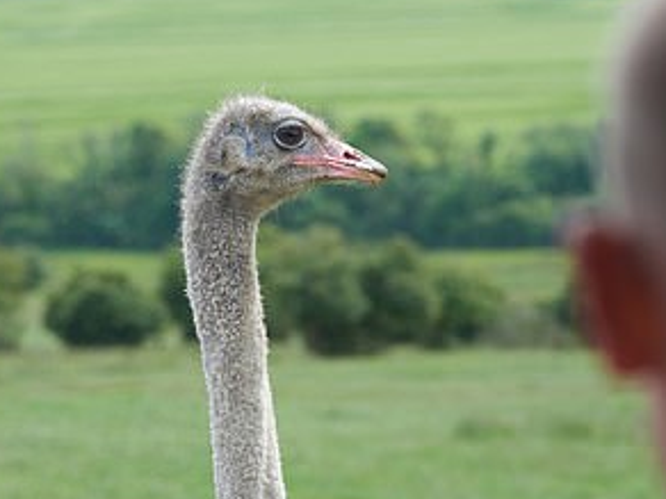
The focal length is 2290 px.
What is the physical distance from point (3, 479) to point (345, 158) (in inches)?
403

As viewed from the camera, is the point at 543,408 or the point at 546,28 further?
the point at 546,28

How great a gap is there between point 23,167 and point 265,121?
3210cm

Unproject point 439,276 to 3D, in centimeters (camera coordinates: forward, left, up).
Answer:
(2510, -116, -30)

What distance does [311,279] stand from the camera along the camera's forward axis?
74.4 ft

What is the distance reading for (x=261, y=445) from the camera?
231 inches

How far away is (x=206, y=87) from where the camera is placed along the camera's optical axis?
222 feet

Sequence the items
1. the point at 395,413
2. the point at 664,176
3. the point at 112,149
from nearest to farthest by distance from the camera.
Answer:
1. the point at 664,176
2. the point at 395,413
3. the point at 112,149

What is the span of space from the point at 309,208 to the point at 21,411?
1541 centimetres

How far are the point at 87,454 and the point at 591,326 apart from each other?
16.0 metres

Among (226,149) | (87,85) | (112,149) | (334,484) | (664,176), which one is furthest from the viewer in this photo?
(87,85)

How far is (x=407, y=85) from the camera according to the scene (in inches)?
2654

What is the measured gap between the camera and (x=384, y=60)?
2891 inches

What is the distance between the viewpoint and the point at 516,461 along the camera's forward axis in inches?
690

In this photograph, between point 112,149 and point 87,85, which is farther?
point 87,85

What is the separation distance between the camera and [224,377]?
603 centimetres

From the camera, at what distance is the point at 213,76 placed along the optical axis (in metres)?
70.8

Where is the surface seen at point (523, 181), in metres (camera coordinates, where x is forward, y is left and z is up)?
(38.52, -3.20, 1.15)

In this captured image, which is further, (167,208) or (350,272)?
(167,208)

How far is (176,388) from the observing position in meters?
21.0

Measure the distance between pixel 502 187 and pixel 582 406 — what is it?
56.1 feet

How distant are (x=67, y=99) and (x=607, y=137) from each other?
65.2 m

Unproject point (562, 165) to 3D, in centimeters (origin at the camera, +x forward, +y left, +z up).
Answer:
(3775, -377, 139)
